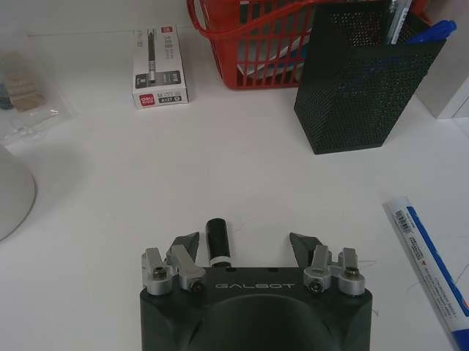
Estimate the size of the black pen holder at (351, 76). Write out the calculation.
Physical size ≈ 9.5 cm
Edge pixels: (309, 51), (404, 107)
Size in pixels = √((404 - 309)² + (107 - 51)²) = 110 px
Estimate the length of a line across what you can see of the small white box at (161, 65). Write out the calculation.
Physical size ≈ 5.3 cm
Edge pixels: (133, 69), (181, 63)
Size in pixels = √((181 - 133)² + (69 - 63)²) = 48 px
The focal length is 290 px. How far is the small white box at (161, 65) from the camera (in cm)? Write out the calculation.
Distance from the camera = focal length × physical size / size in pixels = 290 × 5.3 / 48 = 32.0 cm
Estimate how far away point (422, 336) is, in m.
0.18
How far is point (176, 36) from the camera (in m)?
0.36
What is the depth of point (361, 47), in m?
0.20
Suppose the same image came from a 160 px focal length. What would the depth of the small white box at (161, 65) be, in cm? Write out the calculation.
Distance from the camera = focal length × physical size / size in pixels = 160 × 5.3 / 48 = 17.7 cm
